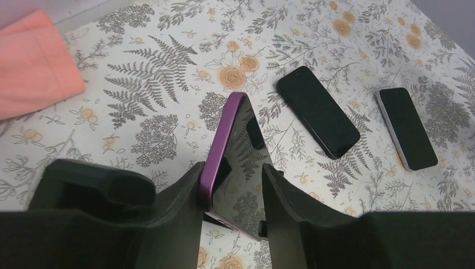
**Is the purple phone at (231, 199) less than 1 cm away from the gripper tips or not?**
No.

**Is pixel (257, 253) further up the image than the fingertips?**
No.

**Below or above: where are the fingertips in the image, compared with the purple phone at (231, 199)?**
Above.

